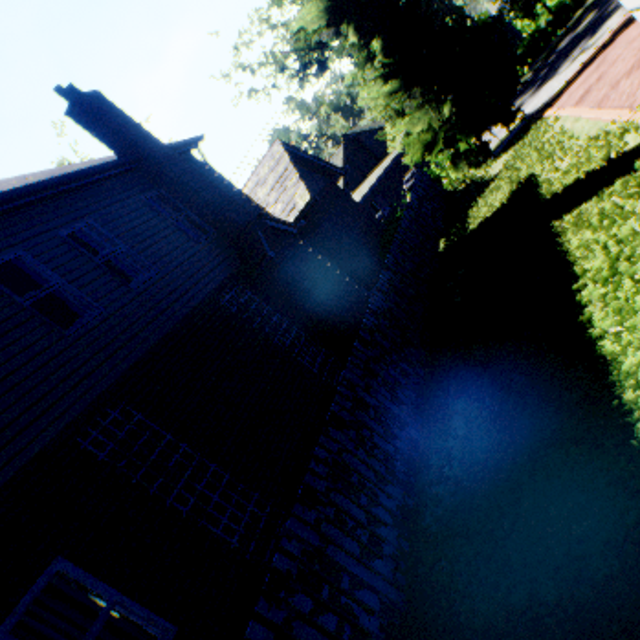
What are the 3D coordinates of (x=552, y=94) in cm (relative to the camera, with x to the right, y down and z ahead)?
(1002, -958, 2438)

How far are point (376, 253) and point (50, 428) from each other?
14.7 meters

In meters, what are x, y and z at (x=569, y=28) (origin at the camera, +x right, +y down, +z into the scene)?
(14.87, -17.18, 33.81)

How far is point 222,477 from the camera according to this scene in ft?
29.7

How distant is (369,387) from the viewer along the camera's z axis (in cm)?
729

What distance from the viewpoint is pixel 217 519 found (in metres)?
8.42

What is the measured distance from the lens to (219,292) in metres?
12.8

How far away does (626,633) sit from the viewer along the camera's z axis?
260 cm

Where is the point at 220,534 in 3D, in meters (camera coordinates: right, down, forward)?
(-1.32, 2.99, 8.23)

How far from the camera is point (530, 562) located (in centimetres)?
359

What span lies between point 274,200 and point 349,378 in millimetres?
14431

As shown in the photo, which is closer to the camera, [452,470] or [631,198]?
[452,470]

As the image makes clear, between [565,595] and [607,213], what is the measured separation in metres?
4.84

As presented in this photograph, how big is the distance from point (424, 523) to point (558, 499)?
2.08 meters

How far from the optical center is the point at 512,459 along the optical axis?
4708mm

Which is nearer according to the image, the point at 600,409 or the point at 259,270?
the point at 600,409

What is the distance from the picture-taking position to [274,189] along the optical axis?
20.9 meters

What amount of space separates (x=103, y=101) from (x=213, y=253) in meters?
4.55

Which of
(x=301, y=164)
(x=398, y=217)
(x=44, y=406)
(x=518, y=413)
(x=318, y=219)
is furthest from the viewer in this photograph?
(x=398, y=217)

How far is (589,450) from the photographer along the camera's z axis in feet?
12.2

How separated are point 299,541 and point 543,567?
6.86ft

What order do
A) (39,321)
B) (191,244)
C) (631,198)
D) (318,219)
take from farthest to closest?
(318,219)
(191,244)
(39,321)
(631,198)

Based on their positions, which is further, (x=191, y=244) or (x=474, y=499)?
(x=191, y=244)
